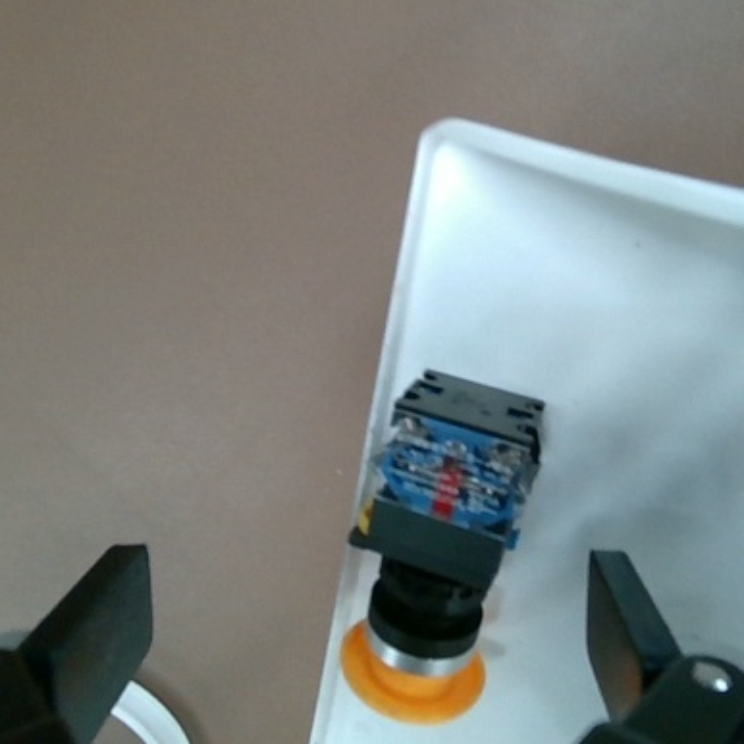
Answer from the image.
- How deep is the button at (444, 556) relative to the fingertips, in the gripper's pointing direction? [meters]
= 0.009
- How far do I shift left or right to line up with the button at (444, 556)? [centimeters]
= right: 1.5
